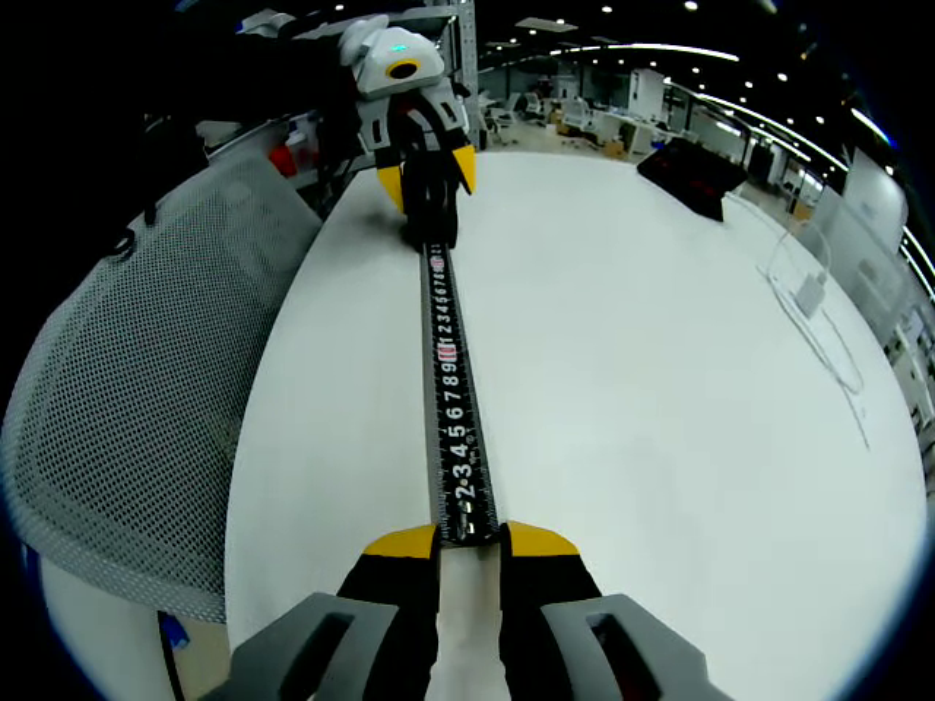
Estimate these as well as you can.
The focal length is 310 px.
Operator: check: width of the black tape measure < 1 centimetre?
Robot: no
